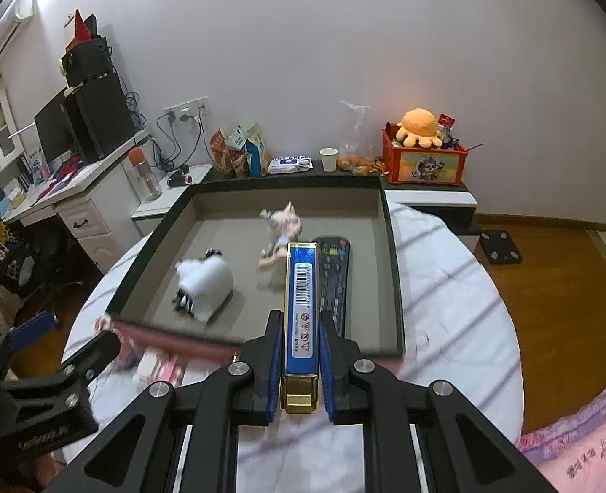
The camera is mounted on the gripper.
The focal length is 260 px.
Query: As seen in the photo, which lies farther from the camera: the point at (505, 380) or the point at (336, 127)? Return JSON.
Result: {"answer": "point at (336, 127)"}
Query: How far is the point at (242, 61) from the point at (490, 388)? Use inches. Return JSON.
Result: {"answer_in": 48.5}
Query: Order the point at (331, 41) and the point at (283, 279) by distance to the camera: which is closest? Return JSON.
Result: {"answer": "point at (283, 279)"}
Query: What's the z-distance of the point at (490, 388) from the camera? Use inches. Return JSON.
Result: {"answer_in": 6.4}
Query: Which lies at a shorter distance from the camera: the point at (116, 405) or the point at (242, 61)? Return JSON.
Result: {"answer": "point at (116, 405)"}
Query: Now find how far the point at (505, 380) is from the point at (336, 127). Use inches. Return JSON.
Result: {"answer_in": 43.7}
